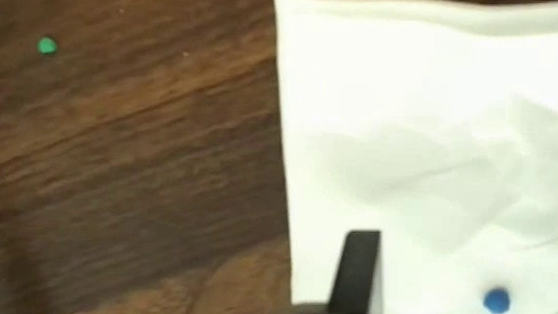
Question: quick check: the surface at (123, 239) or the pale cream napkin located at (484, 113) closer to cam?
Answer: The pale cream napkin located at (484, 113).

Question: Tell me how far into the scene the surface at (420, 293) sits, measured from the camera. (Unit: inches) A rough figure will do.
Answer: Around 9 inches.

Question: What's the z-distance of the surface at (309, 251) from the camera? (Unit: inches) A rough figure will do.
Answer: Around 9 inches.

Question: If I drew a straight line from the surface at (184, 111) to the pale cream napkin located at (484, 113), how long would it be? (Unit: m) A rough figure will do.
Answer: Around 0.08 meters.

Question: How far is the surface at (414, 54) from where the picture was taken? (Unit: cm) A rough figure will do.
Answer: Around 19 centimeters.

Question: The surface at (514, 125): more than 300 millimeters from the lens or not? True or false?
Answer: False.

